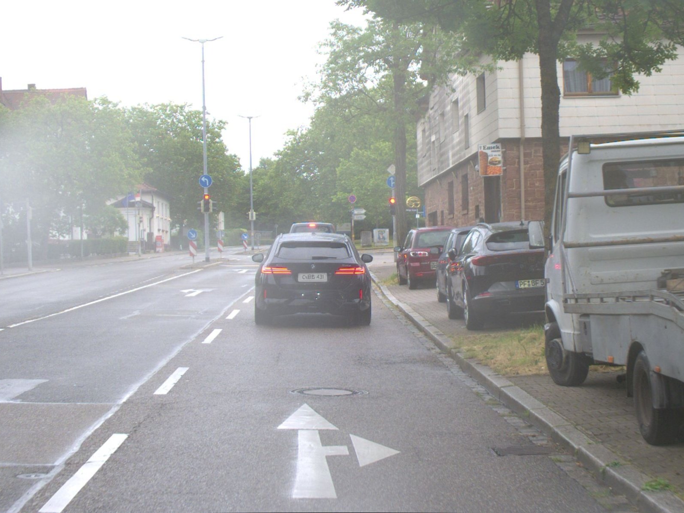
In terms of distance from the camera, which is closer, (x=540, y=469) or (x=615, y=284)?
(x=540, y=469)

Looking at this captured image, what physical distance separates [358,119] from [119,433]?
3397 cm

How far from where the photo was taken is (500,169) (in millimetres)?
40443

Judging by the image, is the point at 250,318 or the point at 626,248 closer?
the point at 626,248

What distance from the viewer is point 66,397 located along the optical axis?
13094 millimetres

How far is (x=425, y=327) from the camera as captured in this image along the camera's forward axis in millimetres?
22560

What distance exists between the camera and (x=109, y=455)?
9747 mm

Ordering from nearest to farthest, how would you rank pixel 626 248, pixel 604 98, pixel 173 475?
pixel 173 475, pixel 626 248, pixel 604 98

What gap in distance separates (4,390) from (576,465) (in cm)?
606

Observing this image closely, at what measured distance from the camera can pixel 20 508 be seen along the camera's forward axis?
788cm

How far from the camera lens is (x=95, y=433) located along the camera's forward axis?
1097cm

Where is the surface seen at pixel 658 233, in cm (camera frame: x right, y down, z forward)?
(266, -19, 1235)

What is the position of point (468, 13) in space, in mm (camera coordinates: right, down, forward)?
(1590, -3034, 18453)

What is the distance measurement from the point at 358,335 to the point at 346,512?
12.7m

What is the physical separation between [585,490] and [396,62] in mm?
31661

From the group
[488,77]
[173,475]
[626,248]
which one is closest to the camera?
[173,475]

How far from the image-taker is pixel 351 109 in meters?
43.6

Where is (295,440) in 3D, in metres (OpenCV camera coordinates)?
(-0.33, 1.32, 10.55)

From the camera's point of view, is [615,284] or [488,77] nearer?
[615,284]

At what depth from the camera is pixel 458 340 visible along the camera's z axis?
62.1ft

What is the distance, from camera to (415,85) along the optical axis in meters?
41.2

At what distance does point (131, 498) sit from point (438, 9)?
10942mm

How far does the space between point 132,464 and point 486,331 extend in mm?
10941
